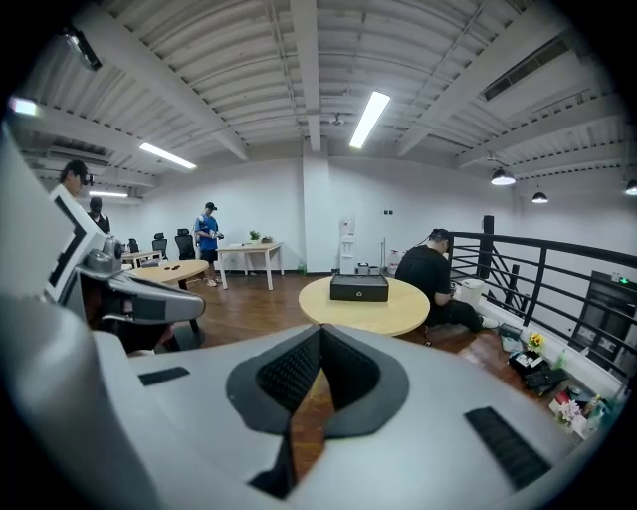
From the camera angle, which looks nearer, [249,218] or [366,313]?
[366,313]

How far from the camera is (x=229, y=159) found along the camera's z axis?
3027 mm

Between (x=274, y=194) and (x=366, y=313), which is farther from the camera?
(x=274, y=194)

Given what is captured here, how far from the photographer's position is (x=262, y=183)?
3139mm

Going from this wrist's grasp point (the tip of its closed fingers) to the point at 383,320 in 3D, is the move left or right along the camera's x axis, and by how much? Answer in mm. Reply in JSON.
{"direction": "right", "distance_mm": 225}

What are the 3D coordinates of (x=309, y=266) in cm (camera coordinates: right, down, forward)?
(-21.5, 28.2, 325.1)

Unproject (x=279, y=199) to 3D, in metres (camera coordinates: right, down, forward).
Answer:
(-0.888, -1.205, 3.199)

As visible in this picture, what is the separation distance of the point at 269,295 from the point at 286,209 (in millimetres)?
1888

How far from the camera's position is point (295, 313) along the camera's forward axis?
183.4 centimetres

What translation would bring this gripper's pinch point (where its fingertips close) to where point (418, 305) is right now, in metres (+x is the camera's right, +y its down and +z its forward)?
(0.407, 0.155, 0.416)

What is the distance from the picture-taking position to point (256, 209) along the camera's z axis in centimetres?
323.7

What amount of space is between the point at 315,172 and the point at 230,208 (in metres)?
2.156

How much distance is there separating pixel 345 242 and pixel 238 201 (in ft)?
8.719

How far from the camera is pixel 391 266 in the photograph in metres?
3.176

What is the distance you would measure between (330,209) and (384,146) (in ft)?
6.586

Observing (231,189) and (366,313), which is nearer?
(366,313)

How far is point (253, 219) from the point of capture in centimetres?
327.3

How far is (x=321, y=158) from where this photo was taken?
2873 mm

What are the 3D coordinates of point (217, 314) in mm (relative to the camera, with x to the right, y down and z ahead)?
(-1345, 806, 1697)

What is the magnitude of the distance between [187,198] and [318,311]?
15.645 feet

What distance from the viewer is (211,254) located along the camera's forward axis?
2.536m

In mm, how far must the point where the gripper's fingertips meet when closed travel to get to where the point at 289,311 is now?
1945

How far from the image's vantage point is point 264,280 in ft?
9.946

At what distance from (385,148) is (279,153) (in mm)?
2452

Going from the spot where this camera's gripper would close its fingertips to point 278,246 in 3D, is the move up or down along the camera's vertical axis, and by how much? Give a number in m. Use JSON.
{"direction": "up", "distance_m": 0.198}
